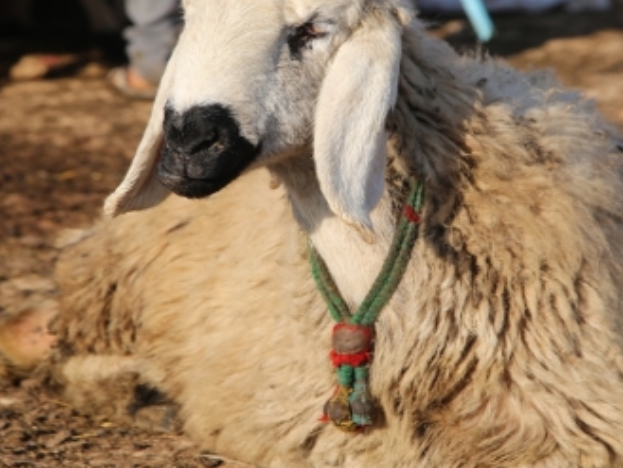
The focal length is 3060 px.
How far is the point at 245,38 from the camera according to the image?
5.65m

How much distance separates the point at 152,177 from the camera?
619 cm

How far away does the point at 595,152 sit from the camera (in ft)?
21.9

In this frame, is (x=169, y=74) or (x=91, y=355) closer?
(x=169, y=74)

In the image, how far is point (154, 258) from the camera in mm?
7724

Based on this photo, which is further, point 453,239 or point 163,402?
point 163,402

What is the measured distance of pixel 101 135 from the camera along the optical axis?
12911 millimetres

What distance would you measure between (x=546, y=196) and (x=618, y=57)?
906cm

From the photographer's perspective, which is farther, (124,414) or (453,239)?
(124,414)

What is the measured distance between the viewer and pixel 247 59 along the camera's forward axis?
5.61 metres

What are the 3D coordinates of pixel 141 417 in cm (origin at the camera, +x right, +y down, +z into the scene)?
(-41, 44, 729)

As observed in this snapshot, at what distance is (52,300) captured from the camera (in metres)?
8.36

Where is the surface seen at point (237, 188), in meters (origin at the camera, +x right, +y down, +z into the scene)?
(-0.18, -0.11, 7.57)

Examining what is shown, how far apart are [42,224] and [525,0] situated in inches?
308

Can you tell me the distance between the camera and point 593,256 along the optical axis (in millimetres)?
6294

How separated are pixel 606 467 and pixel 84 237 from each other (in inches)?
104

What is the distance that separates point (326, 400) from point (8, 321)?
2.07m

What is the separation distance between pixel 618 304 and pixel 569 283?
18 centimetres

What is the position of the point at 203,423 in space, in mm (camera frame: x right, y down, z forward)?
(-243, 426, 6881)

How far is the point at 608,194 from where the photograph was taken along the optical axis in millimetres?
6522

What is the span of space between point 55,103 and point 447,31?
3.28 metres
